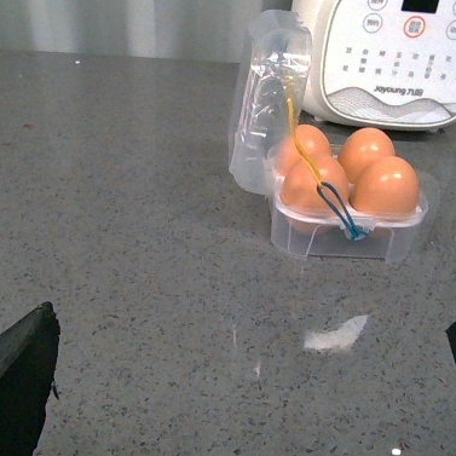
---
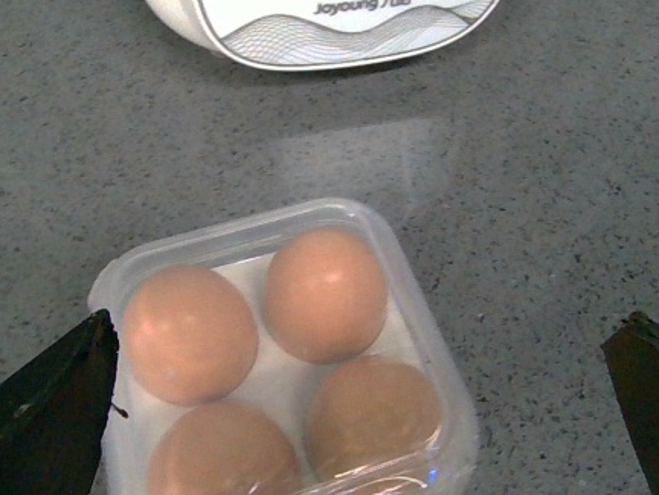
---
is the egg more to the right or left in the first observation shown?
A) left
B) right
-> B) right
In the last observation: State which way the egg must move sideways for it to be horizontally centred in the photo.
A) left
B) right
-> B) right
